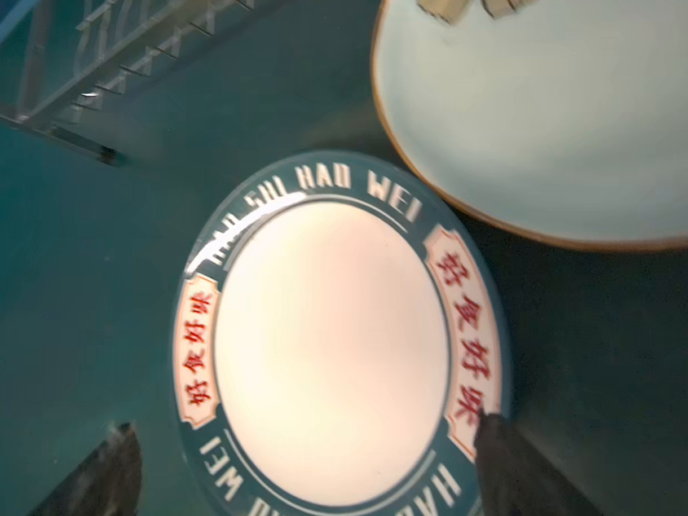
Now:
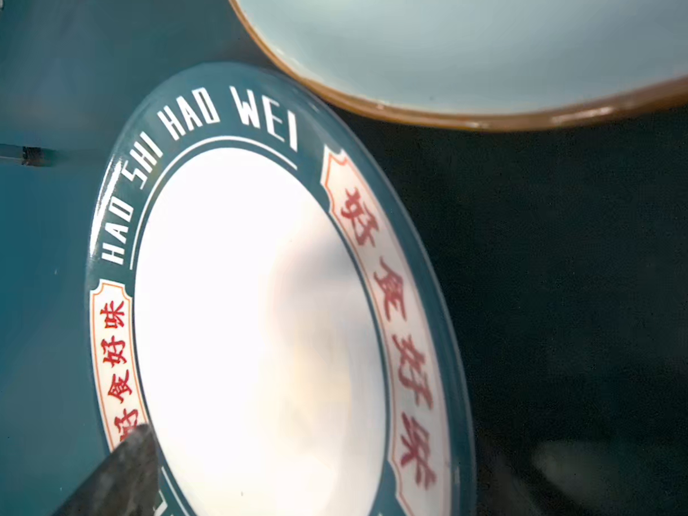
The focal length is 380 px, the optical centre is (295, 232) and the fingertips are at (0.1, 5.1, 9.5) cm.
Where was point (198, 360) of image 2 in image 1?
[277, 347]
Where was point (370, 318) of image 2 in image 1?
[443, 330]
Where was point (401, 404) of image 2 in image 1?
[461, 380]
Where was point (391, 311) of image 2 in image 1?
[464, 324]
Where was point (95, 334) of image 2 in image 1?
[180, 314]
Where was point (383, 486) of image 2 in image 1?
[437, 433]
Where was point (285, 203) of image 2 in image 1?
[389, 251]
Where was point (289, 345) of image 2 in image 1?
[367, 343]
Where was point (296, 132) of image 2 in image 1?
[416, 211]
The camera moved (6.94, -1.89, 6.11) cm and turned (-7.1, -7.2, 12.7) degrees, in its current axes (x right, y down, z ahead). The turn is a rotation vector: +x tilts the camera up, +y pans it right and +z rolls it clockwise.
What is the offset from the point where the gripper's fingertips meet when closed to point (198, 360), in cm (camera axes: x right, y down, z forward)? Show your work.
In image 1: (277, 347)
Lens distortion: small
Without the rotation = (277, 347) rotated by (7.1, 7.2, -12.7) degrees = (344, 294)
Disparity in x = 344 − 198 = 146 px
Pixels from centre = 344 − 295 = 49 px
Depth = (focal length × move right − pixels from centre × move ahead) / disparity = (380 × 6.94 − 49 × 6.11) / 146 = (2637.2 − 299.39) / 146 = 2337.81 / 146 = 16.0 cm
Right of the camera ≈ -4.1 cm
Down from the camera ≈ 5.0 cm
From the fingertips = (right, down, depth) − fingertips = (-4.1, 5.0, 16.0) − (0.1, 5.1, 9.5) = (-4.2, -0.1, 6.5) cm
If I closed now, would that point be between the fingertips? no
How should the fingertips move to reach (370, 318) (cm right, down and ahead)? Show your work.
In image 1: (443, 330)
Lens distortion: small
Without the rotation = (443, 330) rotated by (7.1, 7.2, -12.7) degrees = (511, 244)
Disparity in x = 511 − 370 = 141 px
Pixels from centre = 511 − 295 = 216 px
Depth = (focal length × move right − pixels from centre × move ahead) / disparity = (380 × 6.94 − 216 × 6.11) / 141 = (2637.2 − 1319.76) / 141 = 1317.44 / 141 = 9.3 cm
Right of the camera = (x − centre x) × depth / focal length = (370 − 295) × 9.3 / 380 = 1.8 cm
Down from the camera = (y − centre y) × depth / focal length = (318 − 232) × 9.3 / 380 = 2.1 cm
From the fingertips = (right, down, depth) − fingertips = (1.8, 2.1, 9.3) − (0.1, 5.1, 9.5) = (1.7, -3.0, -0.2) cm
If I closed now, would that point be between the fingertips? no
